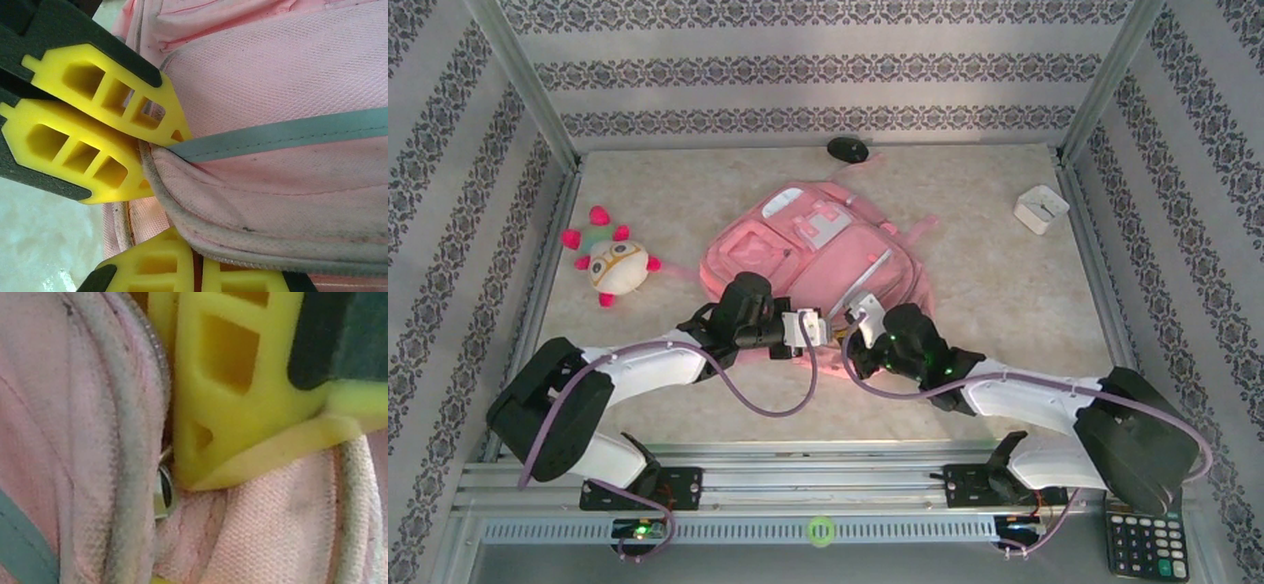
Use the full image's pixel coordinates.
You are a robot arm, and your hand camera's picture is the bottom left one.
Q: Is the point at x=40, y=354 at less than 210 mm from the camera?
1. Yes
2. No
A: 1
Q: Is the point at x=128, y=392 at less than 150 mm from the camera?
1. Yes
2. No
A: 1
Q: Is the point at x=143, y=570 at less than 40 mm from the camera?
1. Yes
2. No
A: 2
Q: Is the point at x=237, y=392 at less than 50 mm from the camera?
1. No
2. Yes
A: 1
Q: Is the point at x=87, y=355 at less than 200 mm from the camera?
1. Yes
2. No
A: 1
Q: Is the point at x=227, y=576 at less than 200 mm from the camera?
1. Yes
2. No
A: 1
